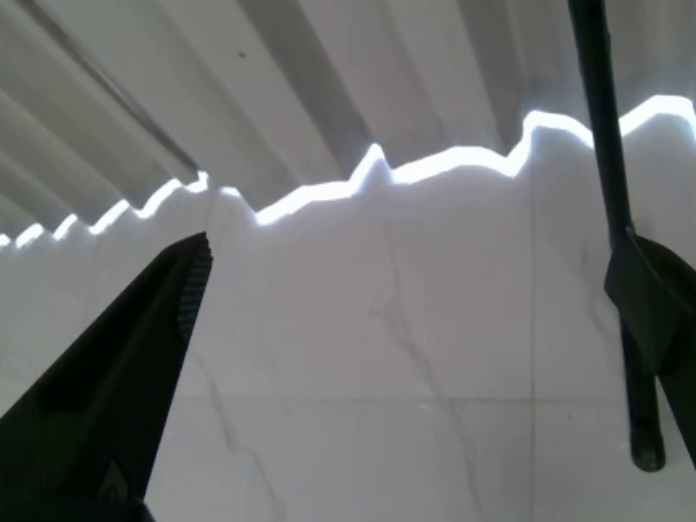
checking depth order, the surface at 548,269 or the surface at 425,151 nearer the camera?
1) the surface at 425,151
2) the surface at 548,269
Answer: 2)
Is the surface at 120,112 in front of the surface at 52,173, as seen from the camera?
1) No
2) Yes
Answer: 2)
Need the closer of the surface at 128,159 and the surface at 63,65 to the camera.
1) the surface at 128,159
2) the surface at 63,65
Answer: 2)
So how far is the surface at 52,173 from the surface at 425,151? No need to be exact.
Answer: 4 feet
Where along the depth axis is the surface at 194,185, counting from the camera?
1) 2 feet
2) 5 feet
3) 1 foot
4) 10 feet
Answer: 2)
